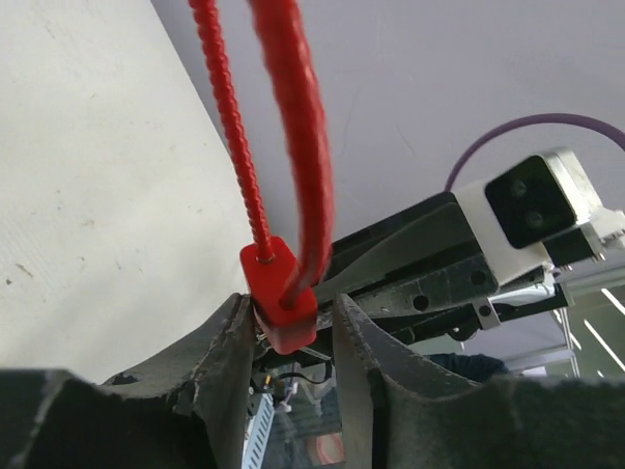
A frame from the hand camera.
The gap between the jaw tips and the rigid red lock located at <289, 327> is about 1.7 cm.
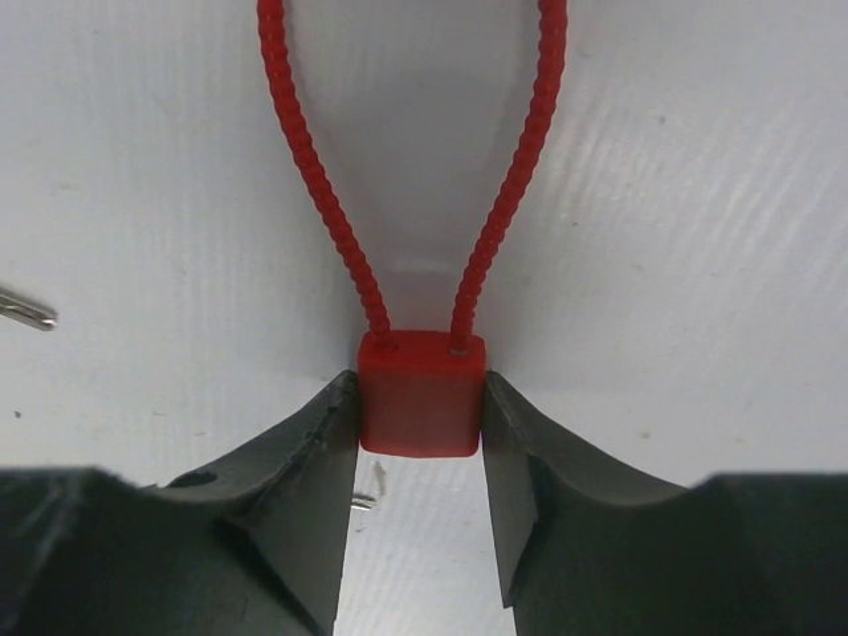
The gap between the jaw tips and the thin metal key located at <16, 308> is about 11.6 cm.
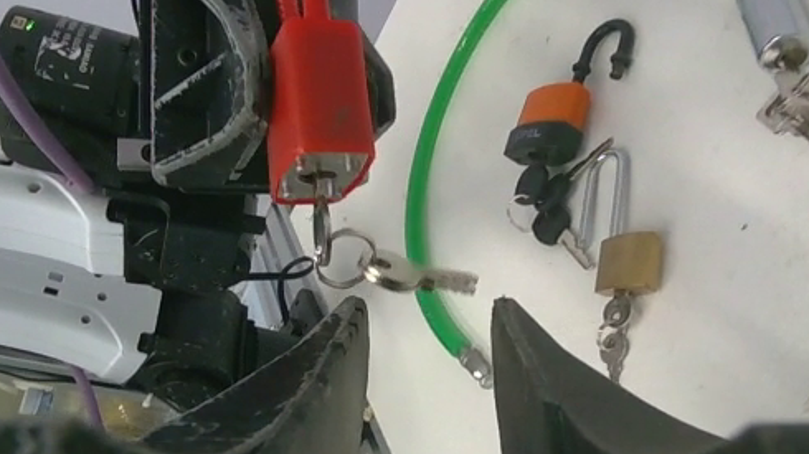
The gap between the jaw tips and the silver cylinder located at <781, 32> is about 19.2 cm.
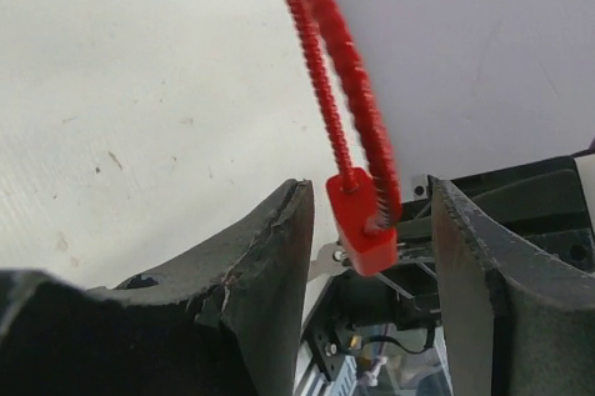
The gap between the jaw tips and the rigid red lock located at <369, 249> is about 4.1 cm.
